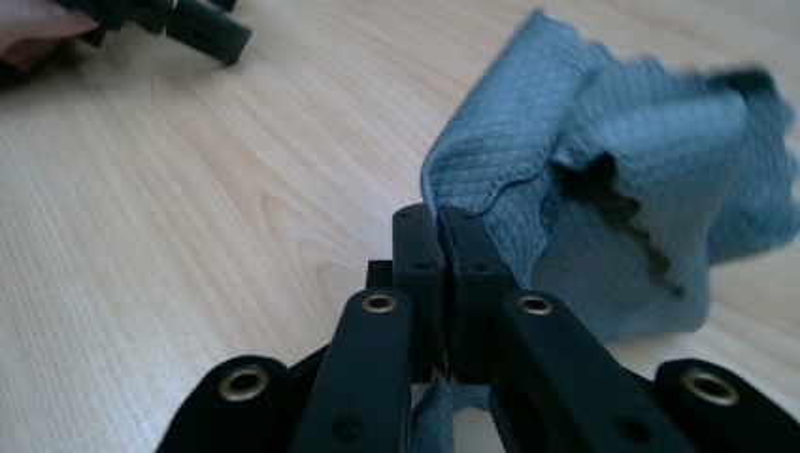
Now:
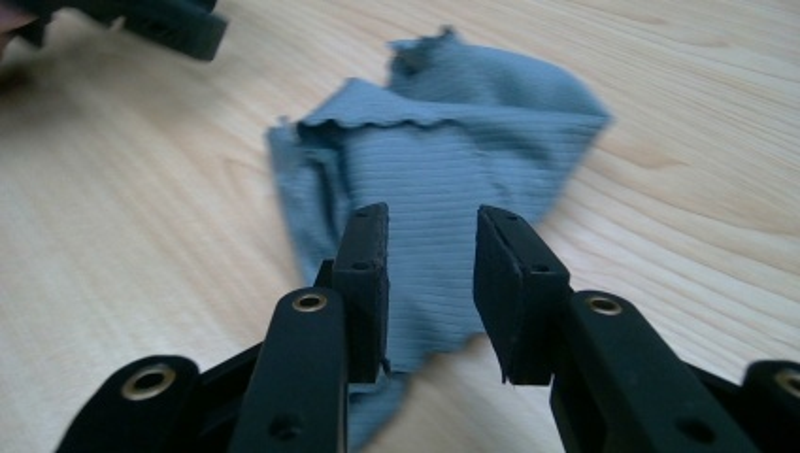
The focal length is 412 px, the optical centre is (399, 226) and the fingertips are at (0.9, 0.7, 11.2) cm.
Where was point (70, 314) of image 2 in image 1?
[87, 341]
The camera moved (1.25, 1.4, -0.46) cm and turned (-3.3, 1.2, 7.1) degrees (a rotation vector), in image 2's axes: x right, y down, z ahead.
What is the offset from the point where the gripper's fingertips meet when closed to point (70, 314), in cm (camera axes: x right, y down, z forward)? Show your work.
Match in image 1: (87, 341)
Lens distortion: small
Without the rotation = (87, 341) rotated by (3.3, -1.2, -7.1) degrees = (94, 355)
Shift in y = 355 - 314 = 41 px
Pixels from centre = 355 - 226 = 129 px
Depth = (focal length * move down - pixels from centre * move ahead) / shift = (412 * 1.4 - 129 * (-0.46)) / 41 = (576.8 - (-59.34)) / 41 = 636.14 / 41 = 15.5 cm
Right of the camera ≈ -12.5 cm
Down from the camera ≈ 3.4 cm
From the fingertips = (right, down, depth) - fingertips = (-12.5, 3.4, 15.5) - (0.9, 0.7, 11.2) = (-13.4, 2.7, 4.3) cm
If I closed now, would that point be between the fingertips? no
